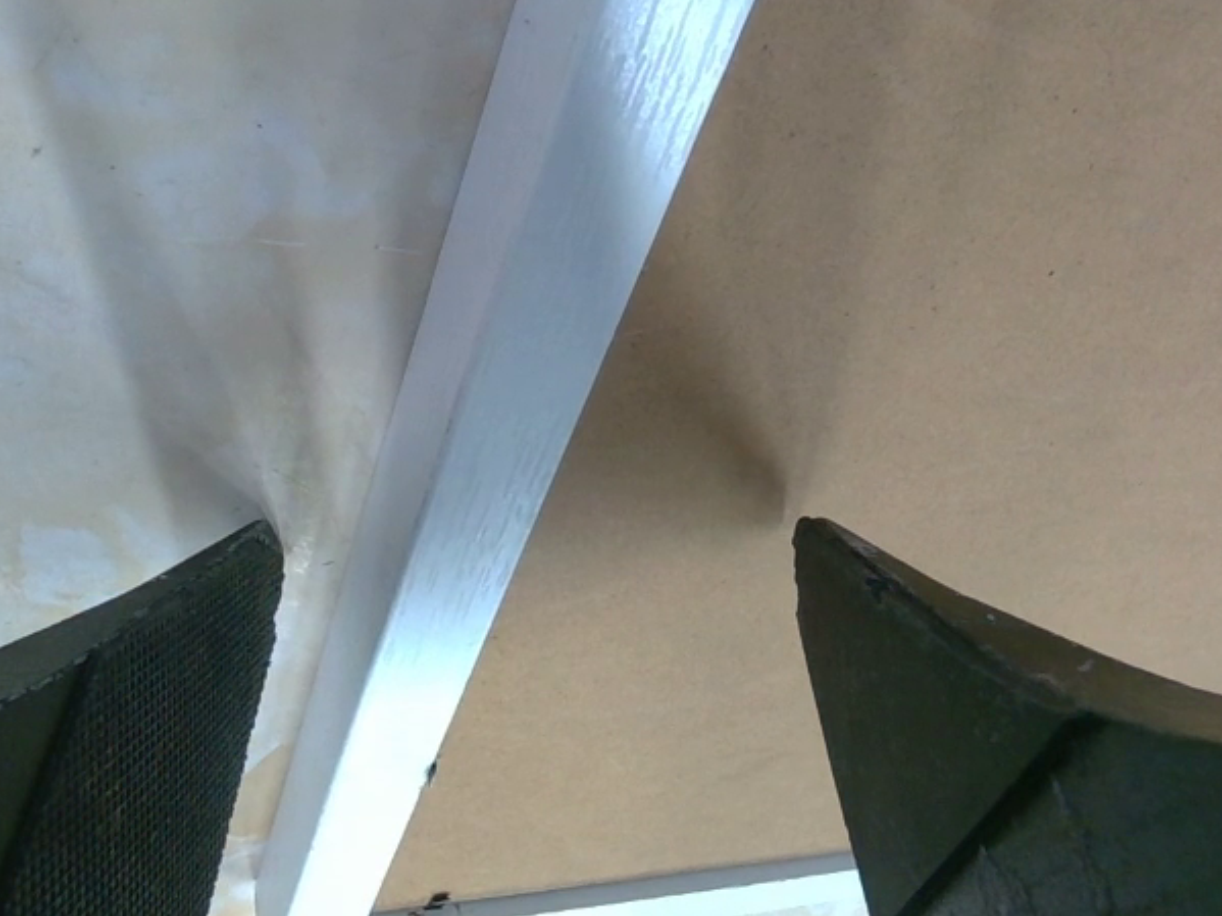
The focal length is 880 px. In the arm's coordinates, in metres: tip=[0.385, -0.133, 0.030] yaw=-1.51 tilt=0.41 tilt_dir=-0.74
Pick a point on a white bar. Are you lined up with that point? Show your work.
White bar: pixel (633, 5)
Going straight down, the gripper lands at: (514, 495)
Error right in the picture ≈ 0.012 m
Error up in the picture ≈ 0.082 m
Picture right, in the arm's axes = (cos(yaw), sin(yaw)) = (cos(-1.51), sin(-1.51)) = (0.061, -0.998)
Picture up, in the arm's axes = (-sin(yaw), cos(yaw)) = (0.998, 0.061)
Move = error right × picture right + error up × picture up = 0.012 × (0.061, -0.998) + 0.082 × (0.998, 0.061) = (0.083, -0.007) m
Target = tip + move = (0.385, -0.133) + (0.083, -0.007) = (0.468, -0.140) m
Distance to move = √(0.083² + (-0.007)²) = 0.083 m
Lined up (within 0.02 m)? 0.083 ≥ 0.02, so no
